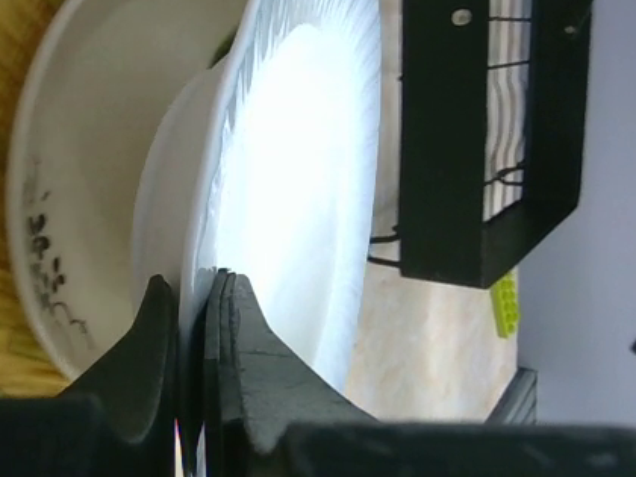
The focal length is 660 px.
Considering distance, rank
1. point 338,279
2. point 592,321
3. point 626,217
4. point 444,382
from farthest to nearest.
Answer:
point 592,321, point 626,217, point 444,382, point 338,279

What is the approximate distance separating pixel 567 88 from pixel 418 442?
62.4 cm

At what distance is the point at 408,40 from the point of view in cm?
37.9

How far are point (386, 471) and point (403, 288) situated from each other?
46.7 cm

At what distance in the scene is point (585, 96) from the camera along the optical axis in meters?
0.60

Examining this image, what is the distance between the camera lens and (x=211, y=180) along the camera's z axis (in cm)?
12.2

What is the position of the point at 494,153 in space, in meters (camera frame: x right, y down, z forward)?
(0.141, -0.071, 0.565)

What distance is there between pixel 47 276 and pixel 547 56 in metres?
0.54

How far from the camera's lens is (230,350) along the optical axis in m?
0.10

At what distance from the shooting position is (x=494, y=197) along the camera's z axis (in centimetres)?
57.5

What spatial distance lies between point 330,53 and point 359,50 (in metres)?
0.02

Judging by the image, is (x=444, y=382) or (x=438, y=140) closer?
(x=438, y=140)

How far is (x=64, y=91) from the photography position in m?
0.17

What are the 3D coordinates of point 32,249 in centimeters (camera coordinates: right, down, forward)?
(-7.6, 0.3, 16.4)

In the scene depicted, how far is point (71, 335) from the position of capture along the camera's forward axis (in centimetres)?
18.6

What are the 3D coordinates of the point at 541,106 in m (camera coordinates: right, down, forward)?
(0.195, -0.119, 0.620)

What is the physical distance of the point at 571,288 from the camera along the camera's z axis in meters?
0.81

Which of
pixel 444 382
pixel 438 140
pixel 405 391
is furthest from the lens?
pixel 444 382

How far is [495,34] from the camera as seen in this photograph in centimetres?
53.8

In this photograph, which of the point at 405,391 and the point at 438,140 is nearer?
the point at 438,140

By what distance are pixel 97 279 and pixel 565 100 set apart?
20.30 inches

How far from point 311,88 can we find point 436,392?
42.2cm
